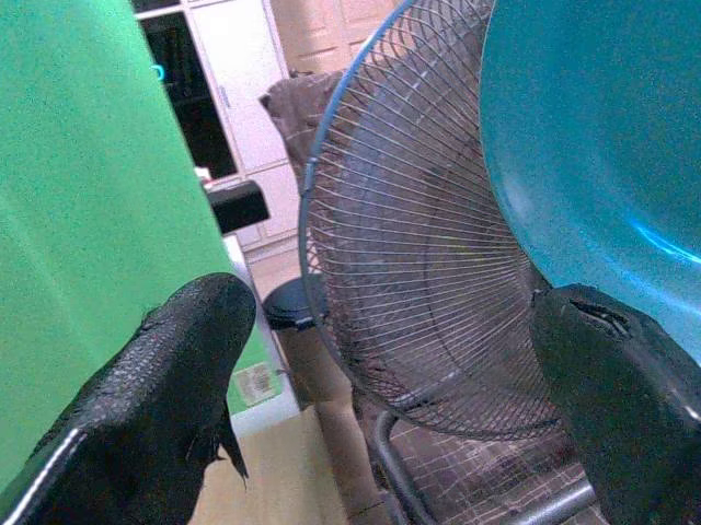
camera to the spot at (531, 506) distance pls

0.437 metres

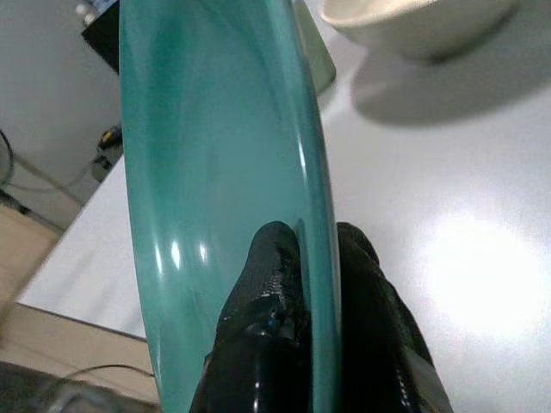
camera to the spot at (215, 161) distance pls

0.148 metres

